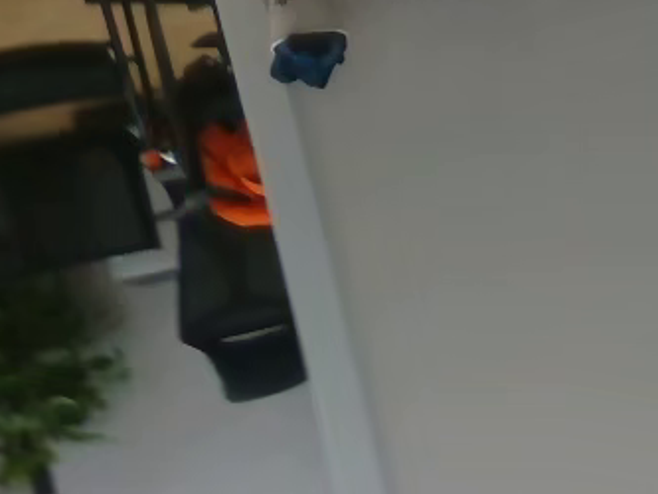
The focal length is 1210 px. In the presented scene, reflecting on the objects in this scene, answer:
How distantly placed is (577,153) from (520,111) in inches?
3.17

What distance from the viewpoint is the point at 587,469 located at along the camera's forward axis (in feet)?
4.533

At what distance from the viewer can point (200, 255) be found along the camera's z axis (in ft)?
11.986

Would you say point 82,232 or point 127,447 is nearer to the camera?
point 82,232

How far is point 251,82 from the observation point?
4.839 feet

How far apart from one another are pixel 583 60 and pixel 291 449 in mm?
4170

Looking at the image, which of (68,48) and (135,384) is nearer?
(68,48)

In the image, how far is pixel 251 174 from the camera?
3369 mm

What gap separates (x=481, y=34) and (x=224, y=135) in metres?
2.050

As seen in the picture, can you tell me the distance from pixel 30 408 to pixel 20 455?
0.823 ft

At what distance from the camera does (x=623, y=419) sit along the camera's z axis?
136.3 cm

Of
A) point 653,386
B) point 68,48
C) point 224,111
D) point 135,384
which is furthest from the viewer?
point 135,384

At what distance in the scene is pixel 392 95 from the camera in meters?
1.425

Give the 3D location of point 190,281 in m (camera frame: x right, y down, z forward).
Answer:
(-0.409, 0.105, 3.673)

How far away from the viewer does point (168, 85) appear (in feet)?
10.933

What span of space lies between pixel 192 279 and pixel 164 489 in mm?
2185

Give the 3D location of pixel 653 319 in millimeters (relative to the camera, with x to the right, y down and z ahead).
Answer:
(366, 80, 1342)

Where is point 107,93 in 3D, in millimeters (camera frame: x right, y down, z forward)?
(-512, -354, 2961)

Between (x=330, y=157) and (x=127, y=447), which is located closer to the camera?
(x=330, y=157)

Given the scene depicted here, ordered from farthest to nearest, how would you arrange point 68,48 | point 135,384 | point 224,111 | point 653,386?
point 135,384, point 224,111, point 68,48, point 653,386

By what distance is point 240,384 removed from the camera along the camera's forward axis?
12.305ft

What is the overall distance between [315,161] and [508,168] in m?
0.237

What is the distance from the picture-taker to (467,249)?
1410 millimetres
